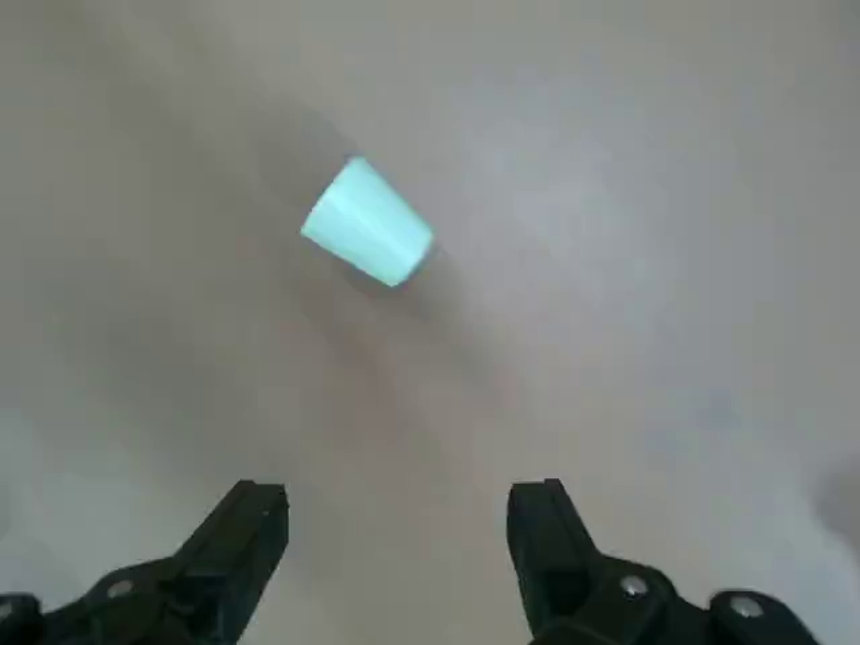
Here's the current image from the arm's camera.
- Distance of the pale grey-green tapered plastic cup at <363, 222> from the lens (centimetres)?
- 37 centimetres
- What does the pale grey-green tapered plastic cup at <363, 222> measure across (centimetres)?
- 8 centimetres
